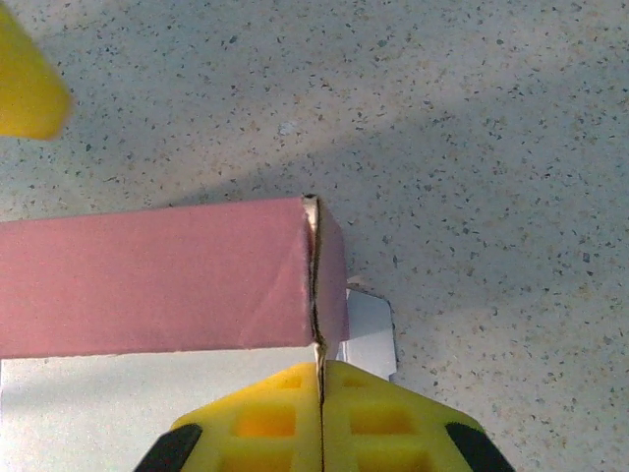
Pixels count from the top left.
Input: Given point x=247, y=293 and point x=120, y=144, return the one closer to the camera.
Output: point x=247, y=293
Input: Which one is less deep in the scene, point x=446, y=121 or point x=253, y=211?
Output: point x=253, y=211
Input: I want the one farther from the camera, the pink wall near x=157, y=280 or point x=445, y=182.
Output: point x=445, y=182
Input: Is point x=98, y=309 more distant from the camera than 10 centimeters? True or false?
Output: false
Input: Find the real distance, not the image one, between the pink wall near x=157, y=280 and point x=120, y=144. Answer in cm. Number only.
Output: 18.3
